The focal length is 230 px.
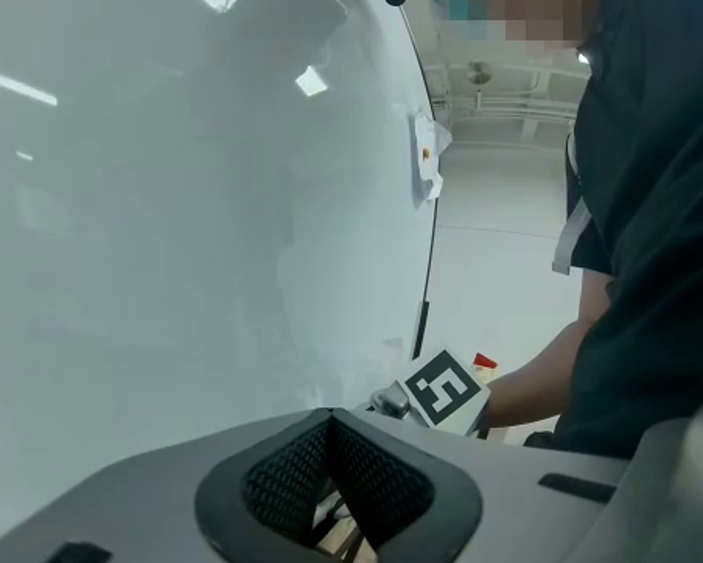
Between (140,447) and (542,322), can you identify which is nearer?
(140,447)

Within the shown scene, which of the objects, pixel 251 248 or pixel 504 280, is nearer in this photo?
pixel 251 248

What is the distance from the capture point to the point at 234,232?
0.115 metres

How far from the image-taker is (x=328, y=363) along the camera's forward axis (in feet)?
0.729

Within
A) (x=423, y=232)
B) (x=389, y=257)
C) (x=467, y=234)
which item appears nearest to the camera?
(x=389, y=257)

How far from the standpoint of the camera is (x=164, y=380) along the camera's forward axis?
8.2 centimetres

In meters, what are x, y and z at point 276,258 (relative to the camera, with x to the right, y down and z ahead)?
(-0.048, -0.015, 0.146)

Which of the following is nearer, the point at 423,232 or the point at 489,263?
the point at 423,232

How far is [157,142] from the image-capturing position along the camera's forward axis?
0.234ft

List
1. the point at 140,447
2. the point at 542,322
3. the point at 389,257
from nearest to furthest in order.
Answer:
the point at 140,447, the point at 389,257, the point at 542,322

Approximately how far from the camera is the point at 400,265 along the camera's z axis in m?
0.417

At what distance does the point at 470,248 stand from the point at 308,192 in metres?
2.153

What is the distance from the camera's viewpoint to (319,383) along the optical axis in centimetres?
20.9

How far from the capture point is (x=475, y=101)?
1.692 meters

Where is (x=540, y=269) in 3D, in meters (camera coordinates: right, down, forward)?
(1.614, -0.111, 1.752)

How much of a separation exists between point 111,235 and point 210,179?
2.10 inches

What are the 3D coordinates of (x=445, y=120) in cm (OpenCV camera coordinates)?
(93.6, -155.9, 199.5)

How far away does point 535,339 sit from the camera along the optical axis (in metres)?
1.649

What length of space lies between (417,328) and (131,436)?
2.220ft

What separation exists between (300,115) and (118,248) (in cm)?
14.9

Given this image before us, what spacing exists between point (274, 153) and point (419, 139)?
42.4 centimetres

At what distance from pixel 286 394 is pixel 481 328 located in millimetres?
2033

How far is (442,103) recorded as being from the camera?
1.801 meters
